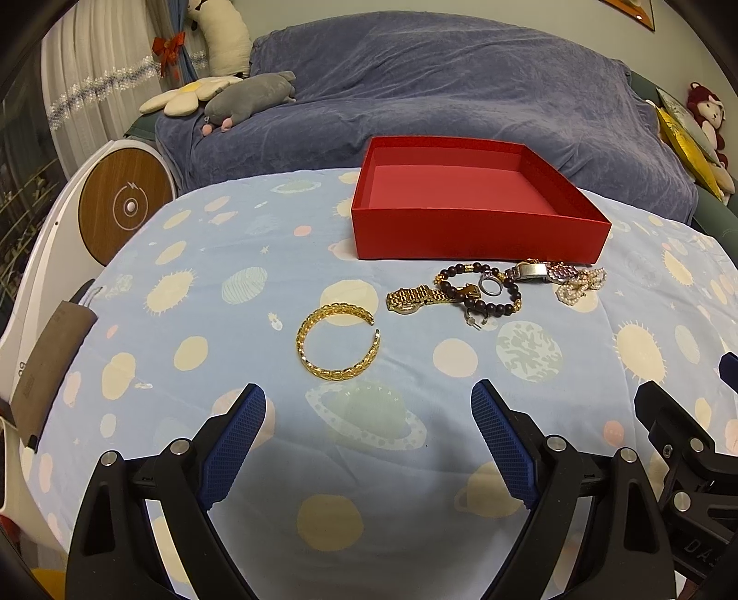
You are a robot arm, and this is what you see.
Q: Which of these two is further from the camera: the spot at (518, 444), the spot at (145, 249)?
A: spot at (145, 249)
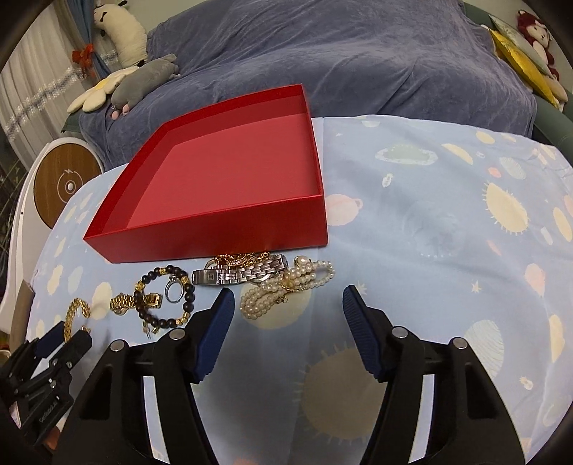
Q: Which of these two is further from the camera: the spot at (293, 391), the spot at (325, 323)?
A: spot at (325, 323)
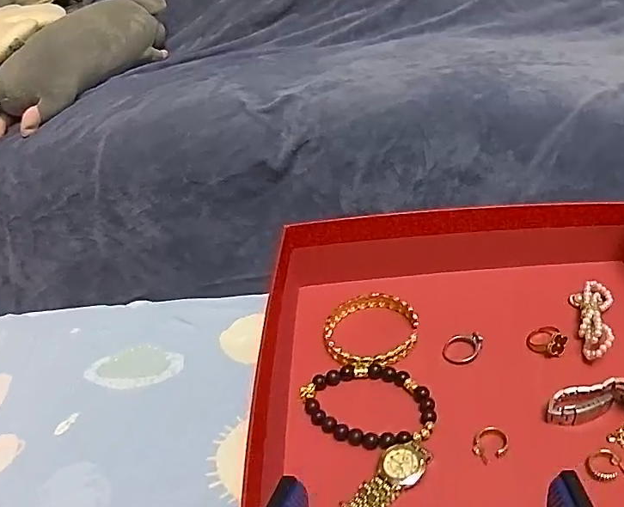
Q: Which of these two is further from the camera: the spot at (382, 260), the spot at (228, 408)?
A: spot at (382, 260)
